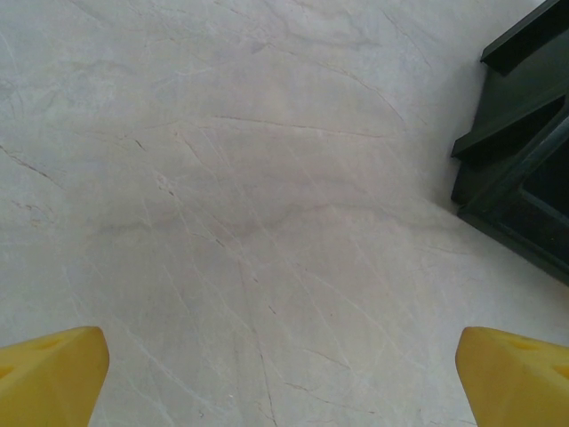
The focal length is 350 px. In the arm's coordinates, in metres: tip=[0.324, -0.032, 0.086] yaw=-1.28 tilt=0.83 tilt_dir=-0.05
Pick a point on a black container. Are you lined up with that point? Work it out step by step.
Black container: at (520, 170)
Going straight down, the gripper lands at: (229, 340)
Error right in the image ≈ 0.120 m
Error up in the image ≈ 0.073 m
Image right, in the arm's axes = (cos(yaw), sin(yaw)) = (cos(-1.28), sin(-1.28)) = (0.287, -0.958)
Image up, in the arm's axes = (-sin(yaw), cos(yaw)) = (0.958, 0.287)
Move = error right × image right + error up × image up = 0.120 × (0.287, -0.958) + 0.073 × (0.958, 0.287) = (0.104, -0.094) m
New position = tip + move = (0.324, -0.032) + (0.104, -0.094) = (0.428, -0.126) m
Length of the move = √(0.104² + (-0.094)²) = 0.140 m
Lined up (within 0.02 m)? 0.140 ≥ 0.02, so no
